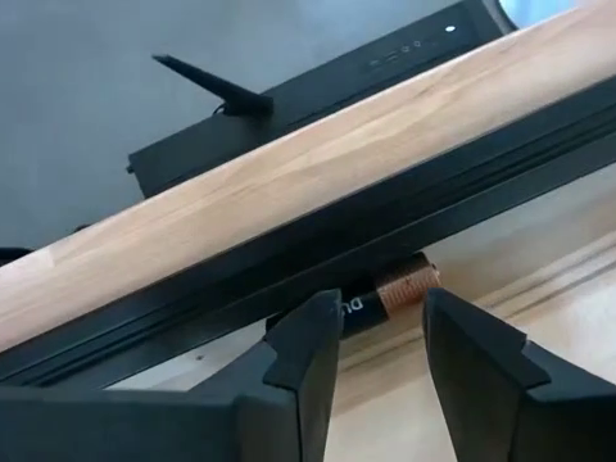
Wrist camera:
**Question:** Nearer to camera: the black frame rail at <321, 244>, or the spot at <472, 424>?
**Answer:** the spot at <472, 424>

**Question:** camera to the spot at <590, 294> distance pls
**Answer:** about 10.5 centimeters

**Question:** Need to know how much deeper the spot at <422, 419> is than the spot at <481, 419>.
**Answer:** about 4.3 centimeters

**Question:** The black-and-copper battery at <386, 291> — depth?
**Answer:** about 10.7 centimeters

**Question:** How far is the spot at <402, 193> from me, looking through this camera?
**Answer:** about 10.0 centimeters

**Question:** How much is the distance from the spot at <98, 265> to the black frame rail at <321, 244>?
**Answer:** about 6.2 centimeters

